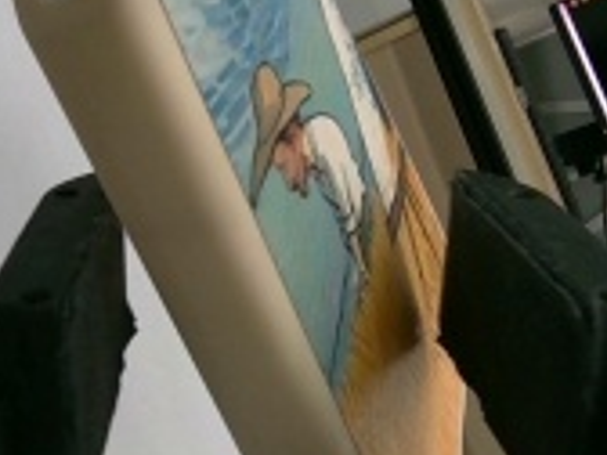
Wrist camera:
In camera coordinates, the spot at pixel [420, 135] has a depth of 146.1 cm.
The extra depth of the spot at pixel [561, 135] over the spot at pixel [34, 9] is 180.4 cm.
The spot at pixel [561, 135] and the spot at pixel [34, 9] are 191.4 cm apart.
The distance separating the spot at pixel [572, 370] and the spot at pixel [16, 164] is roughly 25.6 cm.
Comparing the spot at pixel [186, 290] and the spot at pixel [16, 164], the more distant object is the spot at pixel [16, 164].
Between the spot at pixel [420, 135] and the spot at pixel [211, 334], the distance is 141.5 cm.
